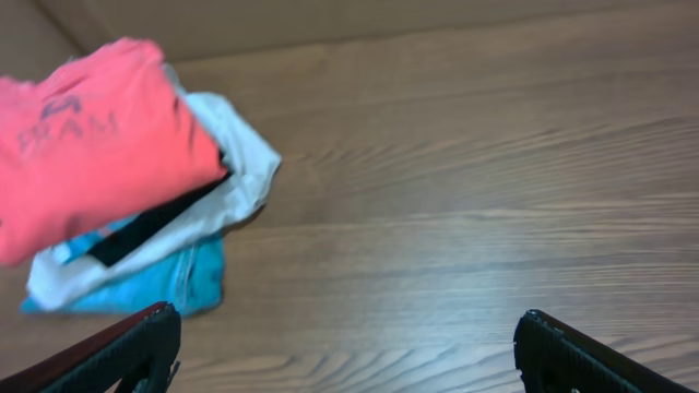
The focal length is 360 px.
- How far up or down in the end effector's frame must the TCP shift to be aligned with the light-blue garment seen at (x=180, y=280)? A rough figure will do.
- The gripper should go 0.20 m down.
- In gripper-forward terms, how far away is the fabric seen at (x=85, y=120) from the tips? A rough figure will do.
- 0.29 m.
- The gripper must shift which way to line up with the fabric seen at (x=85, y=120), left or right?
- Confirmed: left.
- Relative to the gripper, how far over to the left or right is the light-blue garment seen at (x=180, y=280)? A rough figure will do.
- About 0.20 m to the left.
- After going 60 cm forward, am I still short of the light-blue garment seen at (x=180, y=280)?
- No
